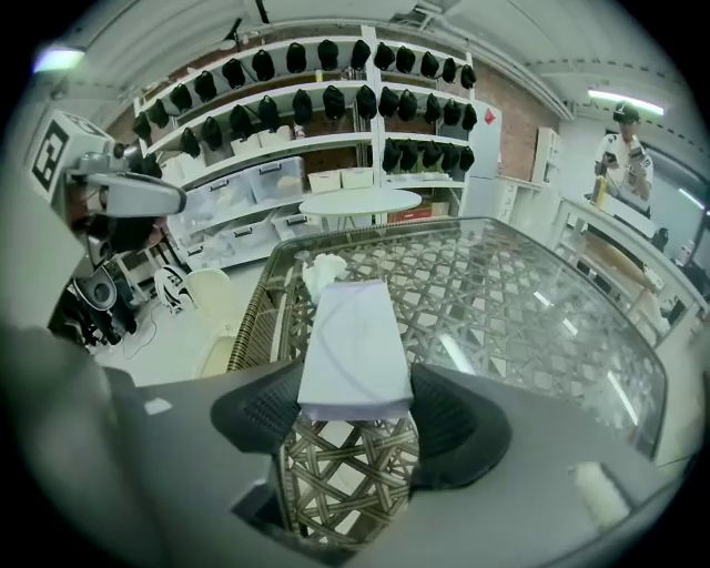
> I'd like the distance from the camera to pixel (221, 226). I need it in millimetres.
1277
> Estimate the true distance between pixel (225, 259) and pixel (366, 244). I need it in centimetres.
161.7
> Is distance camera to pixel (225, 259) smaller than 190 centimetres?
Yep
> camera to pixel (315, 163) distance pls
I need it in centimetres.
159.5
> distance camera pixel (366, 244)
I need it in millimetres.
364
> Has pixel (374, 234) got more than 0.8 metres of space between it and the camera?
Nope
